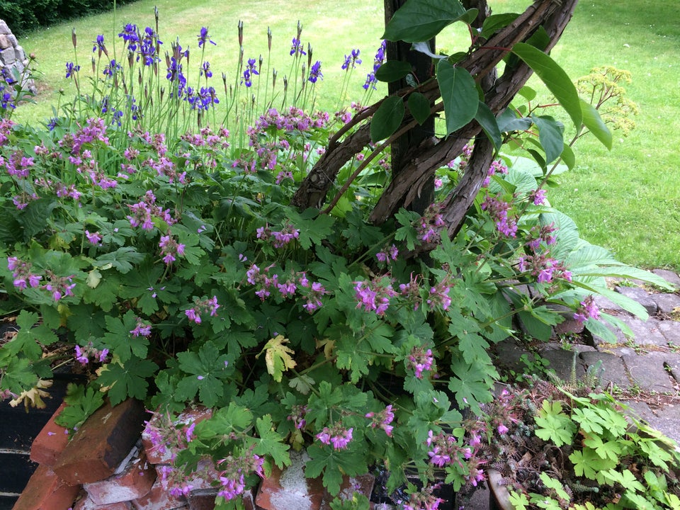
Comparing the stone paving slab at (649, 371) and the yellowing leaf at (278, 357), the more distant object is the stone paving slab.
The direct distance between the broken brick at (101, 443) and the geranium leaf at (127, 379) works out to 98 mm.
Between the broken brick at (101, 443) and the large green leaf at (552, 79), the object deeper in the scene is the broken brick.
